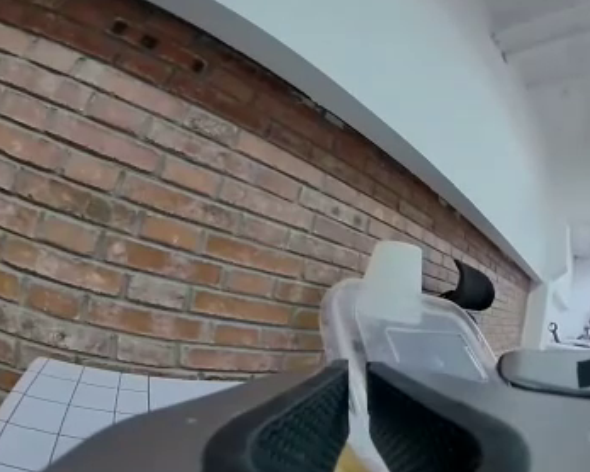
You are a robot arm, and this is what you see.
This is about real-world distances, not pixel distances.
As the crow flies, the point at (312, 155) to the point at (312, 291) is 13.7 inches.
Between the point at (124, 292) and the point at (544, 31), the nearer to the camera turns out to be the point at (124, 292).
As the crow flies, the point at (437, 41) to the point at (555, 46) is 54.1 inches.
In the real scene, the point at (544, 31) and the point at (512, 192) are separated by 46.5 inches, point to point.
Of the point at (512, 192) and the point at (312, 155), the more distant from the viewpoint is the point at (512, 192).
